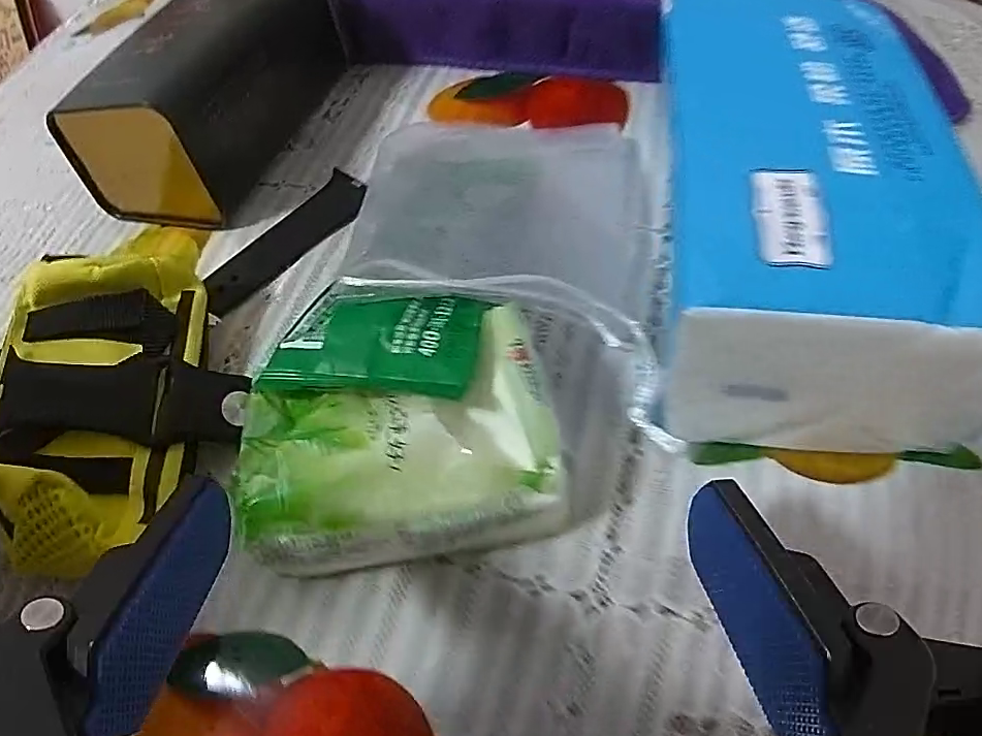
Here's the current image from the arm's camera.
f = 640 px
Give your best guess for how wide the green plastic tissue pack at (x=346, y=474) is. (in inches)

2.8

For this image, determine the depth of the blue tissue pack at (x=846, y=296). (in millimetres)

107

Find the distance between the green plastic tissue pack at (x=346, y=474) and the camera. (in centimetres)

13.1

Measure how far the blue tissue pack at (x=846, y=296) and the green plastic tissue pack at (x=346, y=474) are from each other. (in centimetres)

10.8

